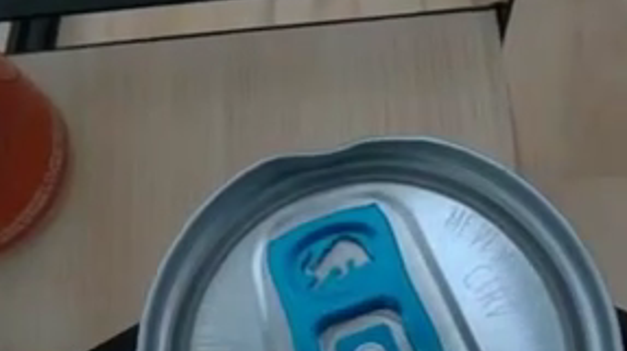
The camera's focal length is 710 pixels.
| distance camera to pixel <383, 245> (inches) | 3.3 |
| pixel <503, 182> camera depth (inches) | 3.5 |
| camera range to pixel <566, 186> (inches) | 14.2 |
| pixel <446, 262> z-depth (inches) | 3.4 |
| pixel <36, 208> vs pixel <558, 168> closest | pixel <36, 208> |
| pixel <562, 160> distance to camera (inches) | 14.4 |
